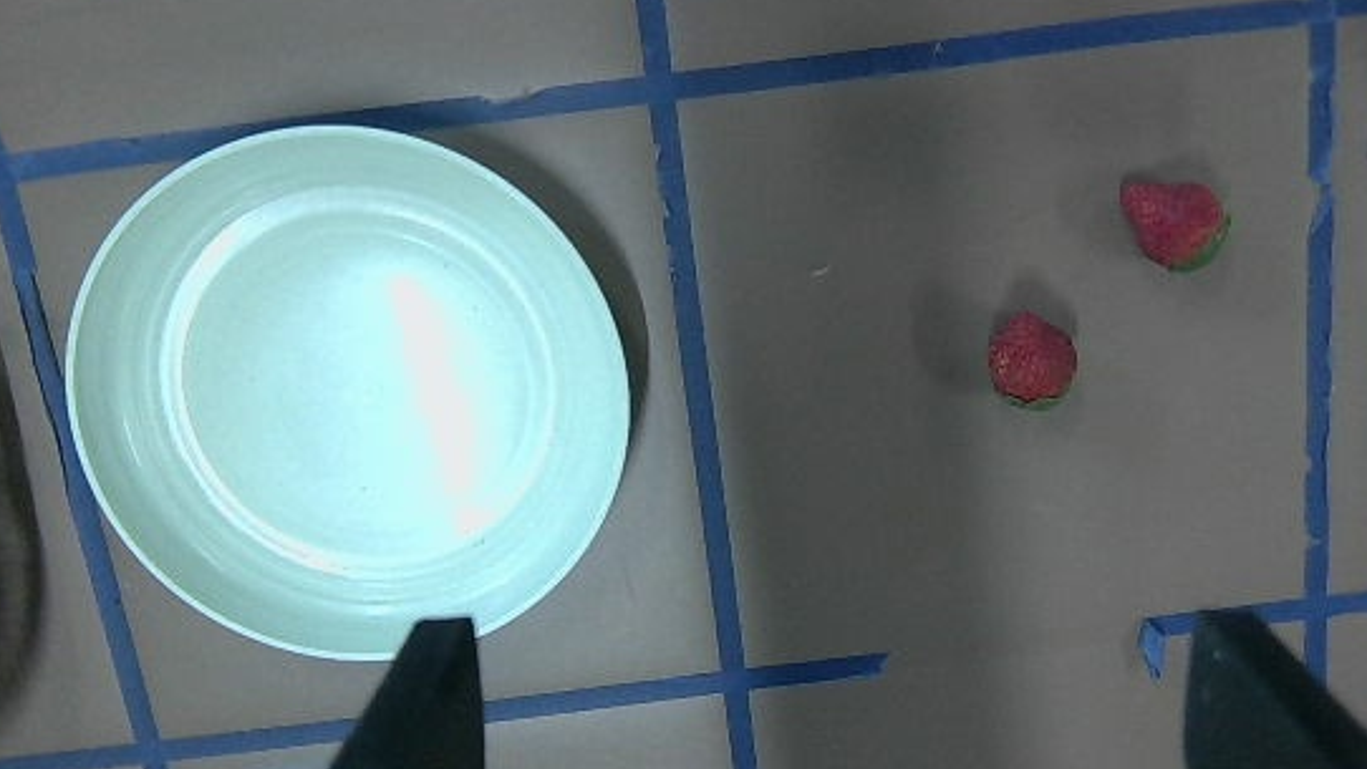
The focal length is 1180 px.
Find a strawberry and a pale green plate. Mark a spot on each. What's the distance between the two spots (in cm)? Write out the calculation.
Strawberry: at (1176, 220), depth ≈ 41.2 cm
Pale green plate: at (349, 389), depth ≈ 43.8 cm
Offset across the image ≈ 30.3 cm
Depth offset = 43.8 - 41.2 = 2.6 cm
Total distance = sqrt(offset across the image^2 + depth offset^2) = sqrt(30.3^2 + 2.6^2) = 30.4 cm
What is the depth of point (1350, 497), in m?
0.471
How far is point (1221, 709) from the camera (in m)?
0.135
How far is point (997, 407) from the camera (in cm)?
45.6
